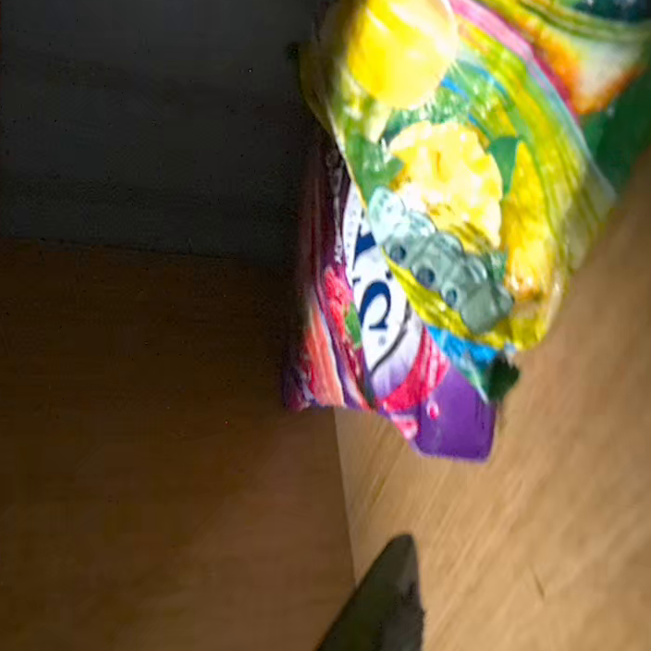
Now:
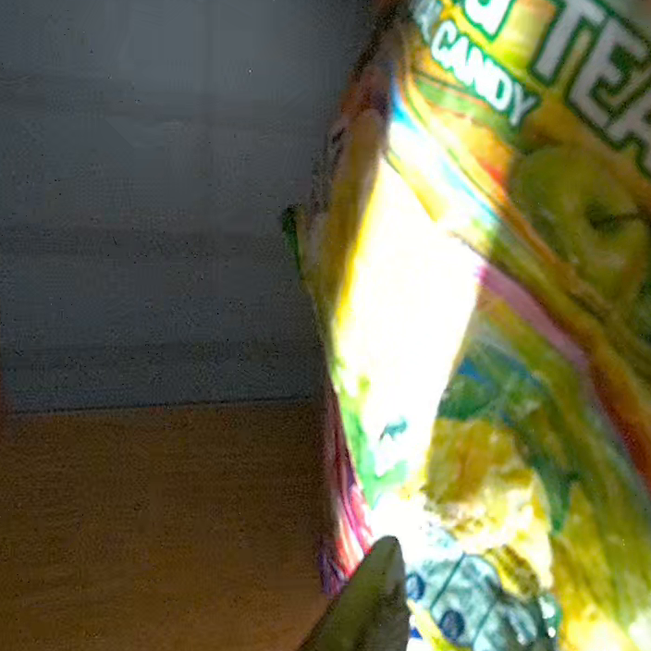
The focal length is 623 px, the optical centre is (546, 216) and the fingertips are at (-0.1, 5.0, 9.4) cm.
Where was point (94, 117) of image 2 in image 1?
out of view
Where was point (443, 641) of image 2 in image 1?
[418, 287]
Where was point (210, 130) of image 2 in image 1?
out of view
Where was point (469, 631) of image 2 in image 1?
[438, 280]
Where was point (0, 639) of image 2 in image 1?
out of view
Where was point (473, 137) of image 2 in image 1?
out of view
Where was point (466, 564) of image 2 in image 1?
[437, 238]
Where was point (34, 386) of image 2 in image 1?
[27, 213]
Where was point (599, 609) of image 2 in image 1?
[536, 225]
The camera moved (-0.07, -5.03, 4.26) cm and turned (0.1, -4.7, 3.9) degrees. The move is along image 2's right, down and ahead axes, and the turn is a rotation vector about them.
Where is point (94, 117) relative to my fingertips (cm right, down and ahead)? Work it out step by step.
Match in image 1: out of view, so can't triangulate
Estimated depth ≈ 20.4 cm
Right of the camera ≈ -14.8 cm
Down from the camera ≈ -3.0 cm
From the fingertips = (right, down, depth) - fingertips = (-14.8, -3.0, 20.4) - (-0.1, 5.0, 9.4) = (-14.7, -8.0, 11.0) cm
Between the fingers? no
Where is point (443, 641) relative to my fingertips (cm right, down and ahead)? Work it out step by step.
Match in image 1: (418, 287)
Lens distortion: small
Corrected for the turn = (418, 287) rotated by (-0.1, 4.7, -3.9) degrees = (476, 294)
Disparity in y = 294 - 641 = -347 px
Pixels from centre = 294 - 216 = 78 px
Depth = (focal length * move down - pixels from centre * move ahead) / disparity = (623 * (-5.03) - 78 * 4.26) / (-347) = (-3133.69 - 332.28) / (-347) = -3465.97 / (-347) = 10.0 cm
Right of the camera ≈ -1.6 cm
Down from the camera ≈ 6.4 cm
From the fingertips = (right, down, depth) - fingertips = (-1.6, 6.4, 10.0) - (-0.1, 5.0, 9.4) = (-1.5, 1.4, 0.6) cm
Between the fingers? maybe
